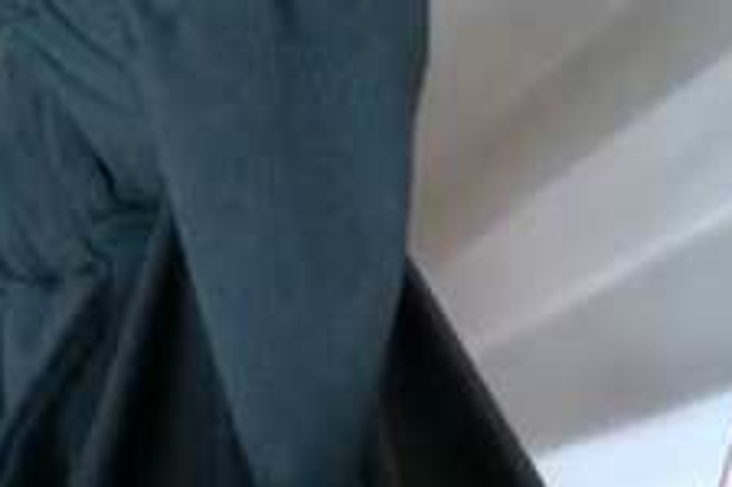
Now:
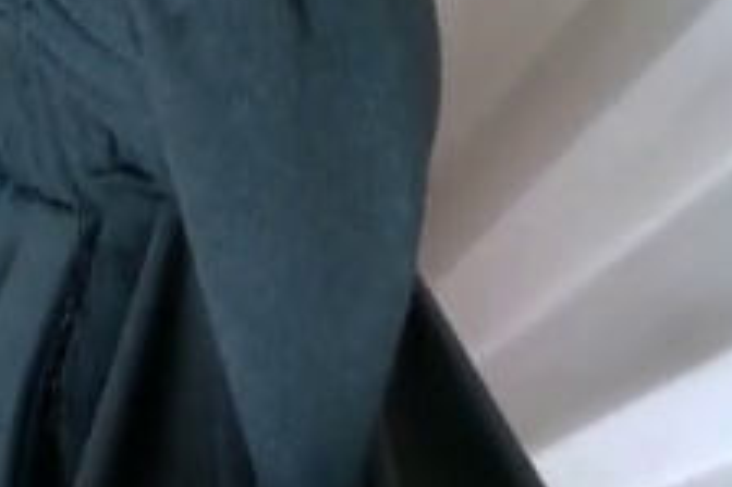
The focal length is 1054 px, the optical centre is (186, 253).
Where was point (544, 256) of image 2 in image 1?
[503, 290]
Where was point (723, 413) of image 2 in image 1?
[656, 467]
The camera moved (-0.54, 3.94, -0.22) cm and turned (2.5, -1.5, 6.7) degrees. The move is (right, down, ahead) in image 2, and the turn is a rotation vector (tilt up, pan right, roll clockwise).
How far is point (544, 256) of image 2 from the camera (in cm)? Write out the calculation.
Match in image 1: (503, 290)
Lens distortion: small
Corrected for the turn = (503, 290) rotated by (-2.5, 1.5, -6.7) degrees = (539, 297)
Disparity in y = 297 - 256 = 41 px
Pixels from centre = 297 - 253 = 44 px
Depth = (focal length × move down - pixels from centre × move ahead) / disparity = (1054 × 3.94 - 44 × (-0.22)) / 41 = (4152.76 - (-9.68)) / 41 = 4162.44 / 41 = 101.5 cm
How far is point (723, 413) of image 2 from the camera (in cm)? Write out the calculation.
Match in image 1: (656, 467)
Lens distortion: small
Corrected for the turn = (656, 467) rotated by (-2.5, 1.5, -6.7) degrees = (719, 459)
Disparity in y = 459 - 413 = 46 px
Pixels from centre = 459 - 253 = 206 px
Depth = (focal length × move down - pixels from centre × move ahead) / disparity = (1054 × 3.94 - 206 × (-0.22)) / 46 = (4152.76 - (-45.32)) / 46 = 4198.08 / 46 = 91.3 cm
